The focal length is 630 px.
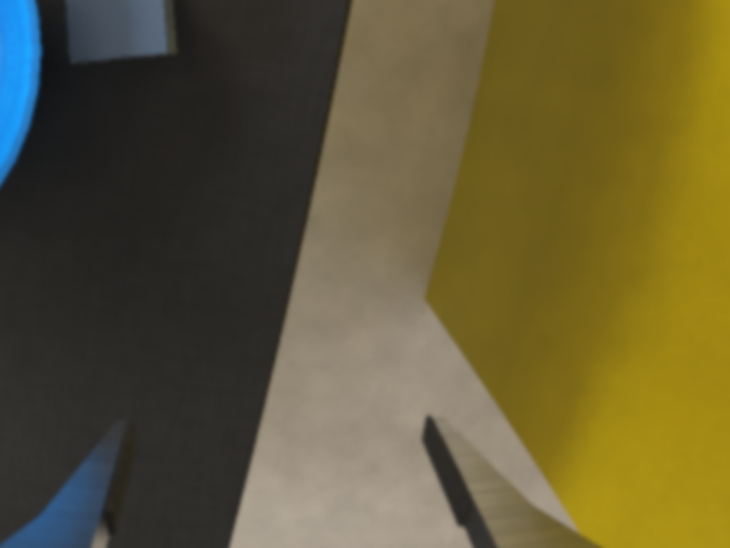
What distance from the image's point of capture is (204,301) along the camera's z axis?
0.258 m

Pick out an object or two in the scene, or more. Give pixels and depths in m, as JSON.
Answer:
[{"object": "block", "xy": [119, 18], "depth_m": 0.188}]

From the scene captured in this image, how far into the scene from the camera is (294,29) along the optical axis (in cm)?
22.7

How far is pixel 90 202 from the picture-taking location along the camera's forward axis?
23.4 cm

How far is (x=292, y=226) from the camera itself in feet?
0.832

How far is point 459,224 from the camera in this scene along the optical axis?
97.8 cm

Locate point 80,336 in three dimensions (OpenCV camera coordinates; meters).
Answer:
(-0.122, 0.029, 0.253)

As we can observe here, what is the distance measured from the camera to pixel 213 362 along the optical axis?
0.879ft

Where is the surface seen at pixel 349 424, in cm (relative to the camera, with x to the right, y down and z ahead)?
(-2.3, 27.5, 114.0)

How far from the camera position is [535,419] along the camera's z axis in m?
0.666

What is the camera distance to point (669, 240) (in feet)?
1.652
